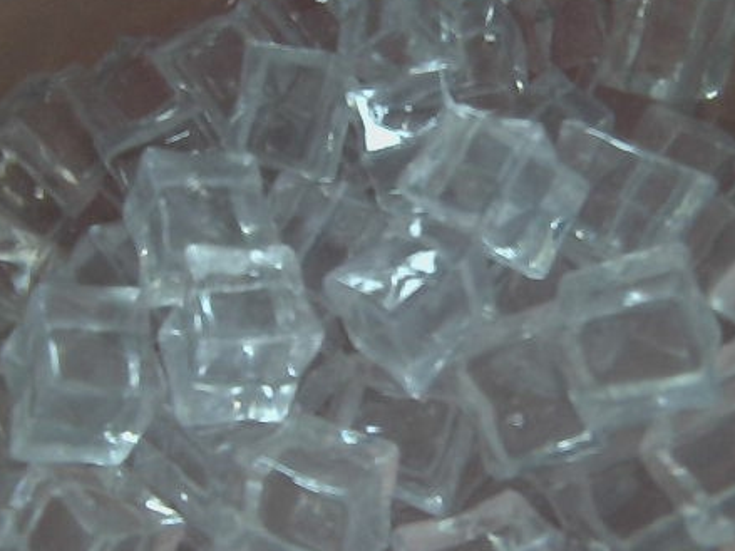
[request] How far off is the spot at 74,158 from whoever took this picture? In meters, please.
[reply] 0.174 m.
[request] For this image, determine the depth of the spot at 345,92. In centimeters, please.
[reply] 16.3 cm.
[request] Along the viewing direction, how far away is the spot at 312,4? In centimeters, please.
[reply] 17.4 cm.
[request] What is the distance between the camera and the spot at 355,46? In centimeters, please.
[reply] 16.8 cm.
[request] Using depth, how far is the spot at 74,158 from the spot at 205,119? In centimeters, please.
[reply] 3.0 cm.
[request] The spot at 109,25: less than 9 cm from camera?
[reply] No.
